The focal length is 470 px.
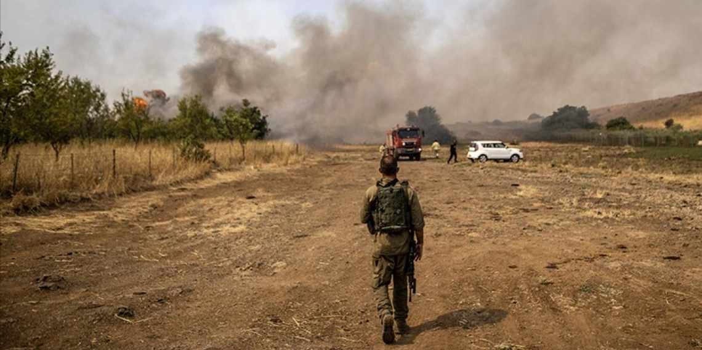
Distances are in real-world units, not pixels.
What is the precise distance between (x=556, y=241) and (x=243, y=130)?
2777 centimetres

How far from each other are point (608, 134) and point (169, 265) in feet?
258

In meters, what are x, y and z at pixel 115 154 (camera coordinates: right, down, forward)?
(-8.38, -0.73, 16.73)

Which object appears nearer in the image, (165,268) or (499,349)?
(499,349)

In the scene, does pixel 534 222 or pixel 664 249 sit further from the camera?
pixel 534 222

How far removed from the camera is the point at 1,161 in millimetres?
12086

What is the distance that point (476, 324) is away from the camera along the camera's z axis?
518 centimetres

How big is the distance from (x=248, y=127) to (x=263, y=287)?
29.0 m

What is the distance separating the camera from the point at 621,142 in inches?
2581

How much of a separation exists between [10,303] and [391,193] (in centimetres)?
505

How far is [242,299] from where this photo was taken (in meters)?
6.23

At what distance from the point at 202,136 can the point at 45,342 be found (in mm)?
35661

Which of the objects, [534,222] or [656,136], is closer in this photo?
[534,222]

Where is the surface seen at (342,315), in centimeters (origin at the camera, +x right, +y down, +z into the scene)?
(-10, 170, 567)

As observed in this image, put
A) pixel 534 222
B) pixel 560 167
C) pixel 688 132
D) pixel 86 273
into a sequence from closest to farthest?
pixel 86 273, pixel 534 222, pixel 560 167, pixel 688 132

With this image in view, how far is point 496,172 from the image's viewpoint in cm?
2509

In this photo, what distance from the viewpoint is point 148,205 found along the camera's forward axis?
1370 cm

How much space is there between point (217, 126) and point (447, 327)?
5032cm

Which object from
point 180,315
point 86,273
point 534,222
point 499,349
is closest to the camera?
point 499,349

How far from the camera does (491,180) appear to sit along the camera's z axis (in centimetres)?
2044

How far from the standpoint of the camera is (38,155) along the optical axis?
13305 mm

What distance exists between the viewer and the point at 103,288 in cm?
669

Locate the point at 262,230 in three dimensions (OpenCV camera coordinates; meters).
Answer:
(-2.02, 1.27, 10.70)
